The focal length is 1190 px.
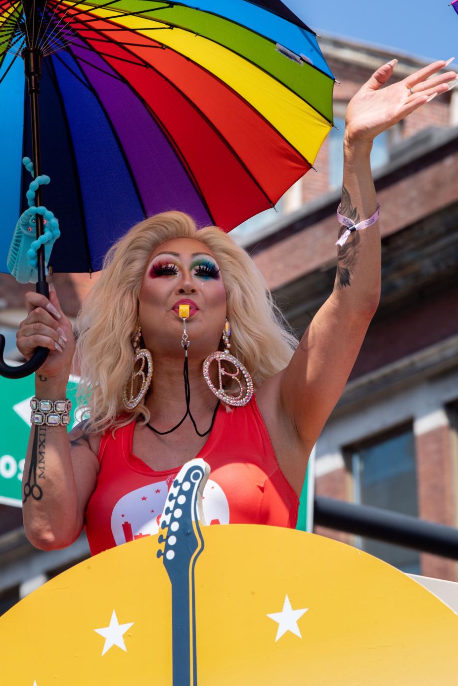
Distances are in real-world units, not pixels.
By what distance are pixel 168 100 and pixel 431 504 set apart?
32.7 ft

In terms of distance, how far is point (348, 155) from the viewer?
10.4 ft

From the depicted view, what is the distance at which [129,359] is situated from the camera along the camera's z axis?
11.6 feet

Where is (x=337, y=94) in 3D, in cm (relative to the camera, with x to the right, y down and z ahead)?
(181, -416, 1985)

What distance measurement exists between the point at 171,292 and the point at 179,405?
33 centimetres

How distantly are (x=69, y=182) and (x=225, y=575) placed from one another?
1.72 metres

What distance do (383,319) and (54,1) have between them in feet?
36.2

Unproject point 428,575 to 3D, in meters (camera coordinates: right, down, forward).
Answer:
(2.17, 2.54, 12.95)

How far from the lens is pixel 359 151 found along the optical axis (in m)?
3.16

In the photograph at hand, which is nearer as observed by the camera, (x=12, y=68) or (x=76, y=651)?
(x=76, y=651)

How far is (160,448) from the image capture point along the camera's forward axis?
10.8 ft

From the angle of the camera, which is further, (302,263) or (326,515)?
(302,263)

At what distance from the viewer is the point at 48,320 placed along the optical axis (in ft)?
10.2

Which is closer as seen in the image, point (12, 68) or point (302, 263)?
point (12, 68)

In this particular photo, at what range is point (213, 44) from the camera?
3.76 metres

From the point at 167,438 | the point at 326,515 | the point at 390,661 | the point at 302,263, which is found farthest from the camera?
the point at 302,263

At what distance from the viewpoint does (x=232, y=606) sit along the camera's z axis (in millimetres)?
2572

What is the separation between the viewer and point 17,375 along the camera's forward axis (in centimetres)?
304

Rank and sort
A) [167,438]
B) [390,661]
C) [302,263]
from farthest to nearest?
1. [302,263]
2. [167,438]
3. [390,661]

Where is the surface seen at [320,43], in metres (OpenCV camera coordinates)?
(1.56, -5.13, 20.25)

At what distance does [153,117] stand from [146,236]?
461 millimetres

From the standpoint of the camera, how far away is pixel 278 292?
15.1 metres

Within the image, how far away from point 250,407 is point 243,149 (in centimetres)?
95
